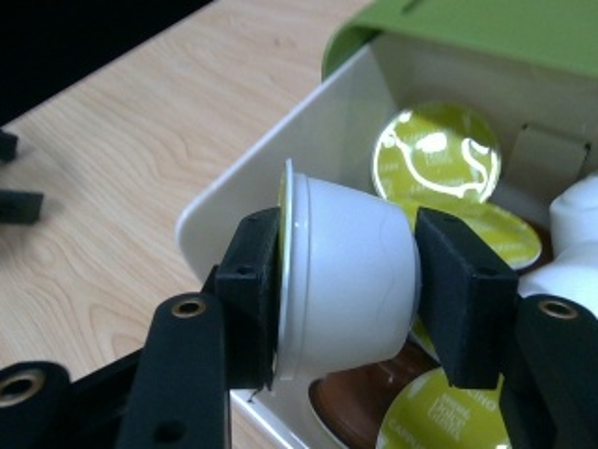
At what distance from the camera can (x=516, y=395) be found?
0.068 m

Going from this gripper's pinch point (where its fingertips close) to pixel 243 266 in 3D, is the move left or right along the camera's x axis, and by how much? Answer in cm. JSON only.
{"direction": "left", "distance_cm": 2.1}

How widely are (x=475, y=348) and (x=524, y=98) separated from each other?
0.119 m

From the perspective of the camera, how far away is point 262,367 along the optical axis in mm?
76

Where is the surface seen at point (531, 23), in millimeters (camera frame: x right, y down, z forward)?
(74, -64, 127)

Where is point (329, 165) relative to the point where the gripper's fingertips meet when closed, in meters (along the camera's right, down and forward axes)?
(0.001, -0.030, 0.051)

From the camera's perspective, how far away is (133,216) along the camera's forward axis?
28.4 cm

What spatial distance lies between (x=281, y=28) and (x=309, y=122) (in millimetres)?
317

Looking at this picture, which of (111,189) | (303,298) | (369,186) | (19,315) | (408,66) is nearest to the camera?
(303,298)

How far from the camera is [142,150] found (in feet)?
1.075

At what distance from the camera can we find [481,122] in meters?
0.169

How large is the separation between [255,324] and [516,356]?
0.150 ft

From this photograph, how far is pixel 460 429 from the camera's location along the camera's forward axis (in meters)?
0.112

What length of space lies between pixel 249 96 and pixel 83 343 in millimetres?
228

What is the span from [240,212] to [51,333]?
173 millimetres

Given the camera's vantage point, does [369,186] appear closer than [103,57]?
Yes

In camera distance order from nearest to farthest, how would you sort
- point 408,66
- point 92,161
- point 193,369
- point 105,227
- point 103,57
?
point 193,369
point 408,66
point 105,227
point 92,161
point 103,57

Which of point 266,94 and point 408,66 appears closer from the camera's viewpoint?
point 408,66

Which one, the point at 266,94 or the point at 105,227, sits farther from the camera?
the point at 266,94

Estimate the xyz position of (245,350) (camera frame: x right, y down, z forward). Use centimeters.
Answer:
(-1.0, 2.3, 7.5)

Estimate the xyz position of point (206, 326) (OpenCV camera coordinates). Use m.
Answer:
(-0.014, 0.016, 0.064)

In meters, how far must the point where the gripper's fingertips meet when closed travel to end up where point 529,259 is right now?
0.061

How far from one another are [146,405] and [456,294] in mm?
56

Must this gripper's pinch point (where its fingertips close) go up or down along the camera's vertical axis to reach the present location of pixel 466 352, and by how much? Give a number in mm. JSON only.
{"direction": "down", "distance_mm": 17}

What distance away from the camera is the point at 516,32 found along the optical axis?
0.123 metres

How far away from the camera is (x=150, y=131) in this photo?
13.42 inches

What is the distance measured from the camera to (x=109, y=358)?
0.725 feet
